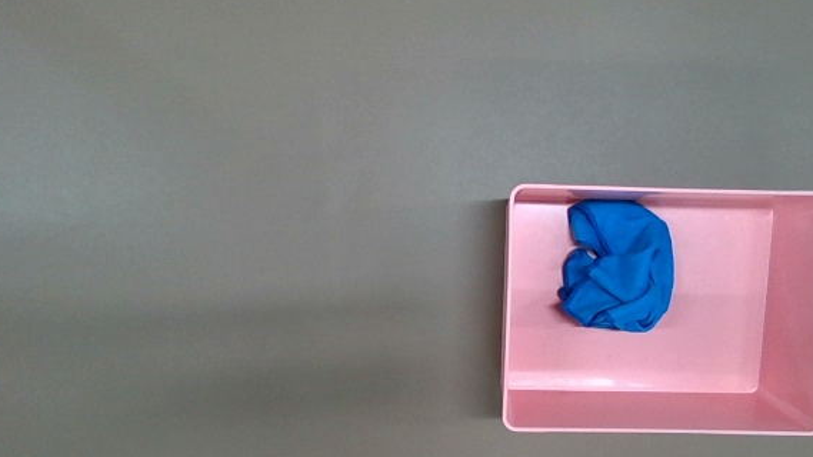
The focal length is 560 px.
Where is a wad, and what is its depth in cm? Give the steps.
Position in the image: (619, 267)
Opposite edges: (567, 259), (673, 271)
Size in pixels = √((673 − 567)² + (271 − 259)²) = 107 px
Actual size ≈ 11.6 cm
Depth = focal length × actual size / size in pixels = 560 × 11.6 / 107 = 60.7 cm
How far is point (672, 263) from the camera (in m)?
0.61
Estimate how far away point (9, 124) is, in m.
0.62
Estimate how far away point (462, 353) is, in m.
0.65
